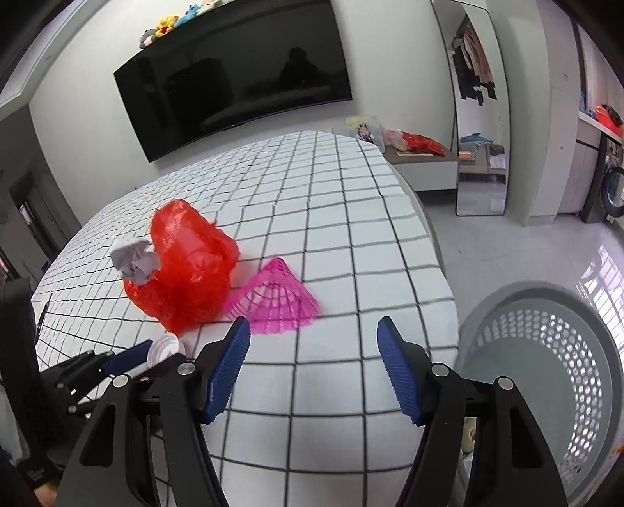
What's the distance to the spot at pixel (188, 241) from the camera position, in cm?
~17.0 cm.
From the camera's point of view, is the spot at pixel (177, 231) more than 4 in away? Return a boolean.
True
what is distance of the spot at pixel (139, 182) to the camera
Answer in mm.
~1461 mm.
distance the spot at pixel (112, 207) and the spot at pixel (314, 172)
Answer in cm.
~84.4 cm.
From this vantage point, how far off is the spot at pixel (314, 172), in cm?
~37.7 cm.
